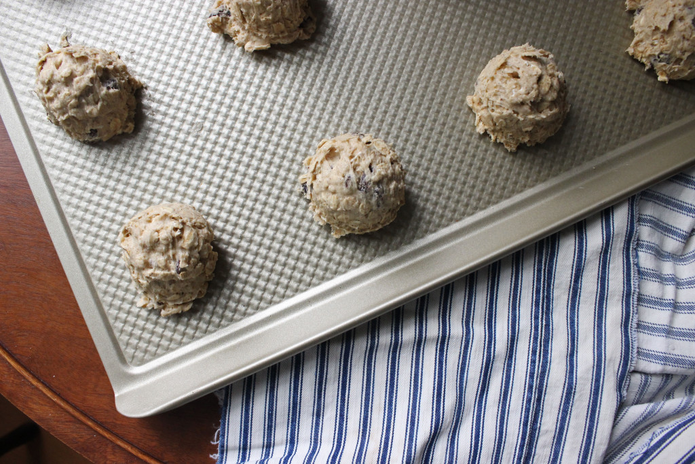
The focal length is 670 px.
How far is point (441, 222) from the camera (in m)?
0.34
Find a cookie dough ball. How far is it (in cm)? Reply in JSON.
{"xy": [168, 256], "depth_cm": 31.1}
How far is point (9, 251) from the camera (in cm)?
33.4
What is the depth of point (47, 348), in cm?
33.1
